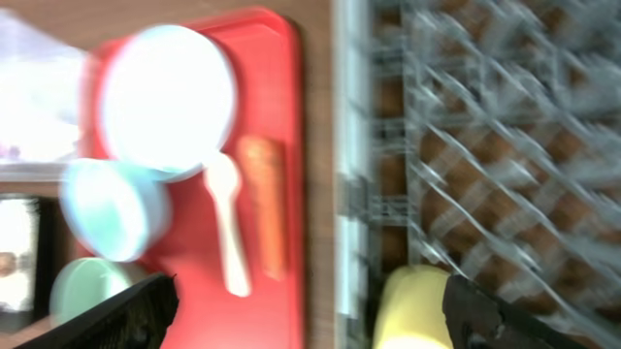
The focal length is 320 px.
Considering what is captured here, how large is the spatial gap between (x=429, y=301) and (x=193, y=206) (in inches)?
10.70

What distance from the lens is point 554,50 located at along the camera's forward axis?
0.255 metres

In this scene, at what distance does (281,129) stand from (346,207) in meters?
0.152

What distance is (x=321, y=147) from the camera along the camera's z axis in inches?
12.93

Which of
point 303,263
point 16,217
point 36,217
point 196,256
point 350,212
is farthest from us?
point 16,217

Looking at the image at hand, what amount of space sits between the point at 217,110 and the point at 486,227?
29.9cm

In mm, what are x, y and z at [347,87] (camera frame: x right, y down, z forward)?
(28, -60, 219)

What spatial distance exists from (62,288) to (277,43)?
1.252ft

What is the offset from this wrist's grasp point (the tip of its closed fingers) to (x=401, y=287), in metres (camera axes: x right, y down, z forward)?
(0.073, 0.053, 0.147)

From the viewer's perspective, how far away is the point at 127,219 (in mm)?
397

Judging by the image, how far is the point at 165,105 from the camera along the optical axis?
38.9cm

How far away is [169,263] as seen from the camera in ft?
1.233

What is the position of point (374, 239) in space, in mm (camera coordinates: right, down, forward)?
(63, 62, 297)

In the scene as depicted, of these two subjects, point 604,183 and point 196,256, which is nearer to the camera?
point 604,183

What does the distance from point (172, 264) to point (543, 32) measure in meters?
0.438

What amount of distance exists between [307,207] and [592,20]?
0.286 meters

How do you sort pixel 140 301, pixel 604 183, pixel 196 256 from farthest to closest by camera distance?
pixel 196 256
pixel 604 183
pixel 140 301

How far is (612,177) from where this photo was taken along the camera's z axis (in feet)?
0.794

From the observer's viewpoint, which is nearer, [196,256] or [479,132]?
[479,132]

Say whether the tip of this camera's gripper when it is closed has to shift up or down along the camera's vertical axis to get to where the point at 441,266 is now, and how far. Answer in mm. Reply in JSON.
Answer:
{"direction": "down", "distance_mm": 46}

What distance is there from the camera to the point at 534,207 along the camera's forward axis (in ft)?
0.850

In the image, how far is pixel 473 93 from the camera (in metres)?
0.273

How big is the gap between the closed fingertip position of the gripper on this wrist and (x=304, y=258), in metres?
0.238

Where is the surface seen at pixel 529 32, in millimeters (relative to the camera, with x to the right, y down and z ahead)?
(186, -118, 260)

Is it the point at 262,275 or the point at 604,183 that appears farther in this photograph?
the point at 262,275

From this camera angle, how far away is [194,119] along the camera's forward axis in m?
0.373

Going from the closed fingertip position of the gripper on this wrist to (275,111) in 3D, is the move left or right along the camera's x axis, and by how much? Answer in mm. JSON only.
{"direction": "left", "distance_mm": 35}
